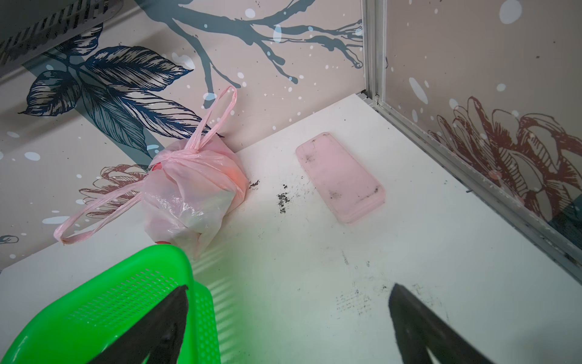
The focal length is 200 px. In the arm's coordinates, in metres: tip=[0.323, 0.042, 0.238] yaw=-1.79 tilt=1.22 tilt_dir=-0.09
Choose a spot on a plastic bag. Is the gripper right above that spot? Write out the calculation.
Plastic bag: at (192, 186)
Spot straight below the gripper: (348, 344)
Gap right in the image ≈ -0.216 m
Gap up in the image ≈ 0.206 m
Image right, in the arm's axes = (cos(yaw), sin(yaw)) = (cos(-1.79), sin(-1.79)) = (-0.217, -0.976)
Image up, in the arm's axes = (-sin(yaw), cos(yaw)) = (0.976, -0.217)
Move = gap right × image right + gap up × image up = -0.216 × (-0.217, -0.976) + 0.206 × (0.976, -0.217) = (0.248, 0.166) m
Target = tip + move = (0.323, 0.042) + (0.248, 0.166) = (0.571, 0.208) m
Distance to move = √(0.248² + 0.166²) = 0.298 m
Lined up (within 0.02 m)? 0.298 ≥ 0.02, so no
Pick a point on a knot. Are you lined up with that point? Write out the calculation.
Knot: at (185, 155)
Spot straight below the gripper: (348, 344)
Gap right in the image ≈ -0.246 m
Gap up in the image ≈ 0.277 m
Image right, in the arm's axes = (cos(yaw), sin(yaw)) = (cos(-1.79), sin(-1.79)) = (-0.217, -0.976)
Image up, in the arm's axes = (-sin(yaw), cos(yaw)) = (0.976, -0.217)
Move = gap right × image right + gap up × image up = -0.246 × (-0.217, -0.976) + 0.277 × (0.976, -0.217) = (0.324, 0.180) m
Target = tip + move = (0.323, 0.042) + (0.324, 0.180) = (0.647, 0.222) m
Distance to move = √(0.324² + 0.180²) = 0.371 m
Lined up (within 0.02 m)? 0.371 ≥ 0.02, so no
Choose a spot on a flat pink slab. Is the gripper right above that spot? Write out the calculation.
Flat pink slab: at (340, 176)
Spot straight below the gripper: (348, 344)
Gap right in the image ≈ 0.033 m (measured parallel to the ground, though from here the point appears left of the landing spot)
Gap up in the image ≈ 0.226 m
Image right, in the arm's axes = (cos(yaw), sin(yaw)) = (cos(-1.79), sin(-1.79)) = (-0.217, -0.976)
Image up, in the arm's axes = (-sin(yaw), cos(yaw)) = (0.976, -0.217)
Move = gap right × image right + gap up × image up = 0.033 × (-0.217, -0.976) + 0.226 × (0.976, -0.217) = (0.213, -0.081) m
Target = tip + move = (0.323, 0.042) + (0.213, -0.081) = (0.536, -0.039) m
Distance to move = √(0.213² + (-0.081)²) = 0.228 m
Lined up (within 0.02 m)? 0.228 ≥ 0.02, so no
